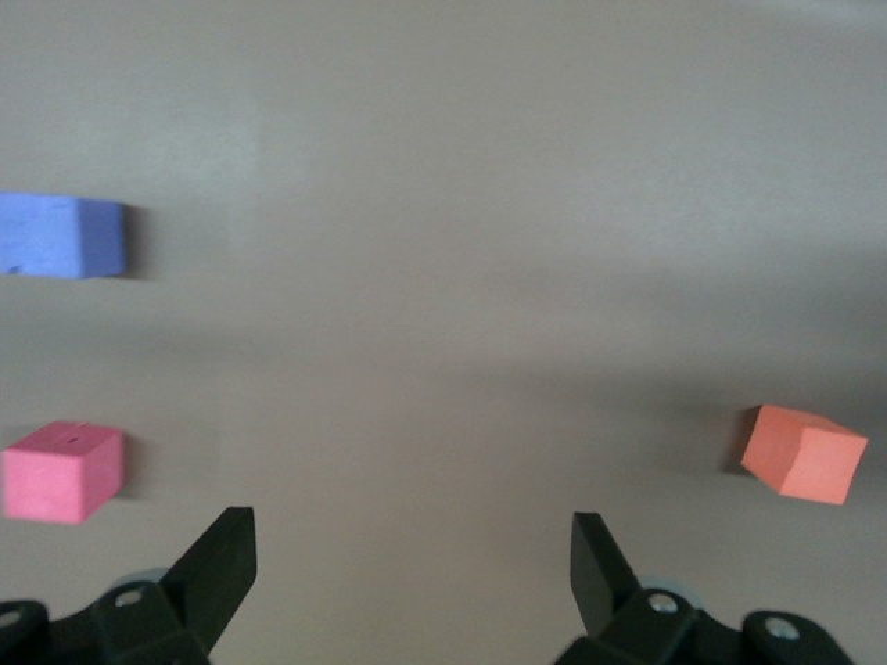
Prompt: Is the pinkish-red cube at (63, 473) more or less of a hazard to an arm working on the right side of the view than to one on the left?
Response: less

Prompt: Scanning the photo from its right edge to its left, does the centre come after or before the pinkish-red cube at (63, 473)?
Response: before

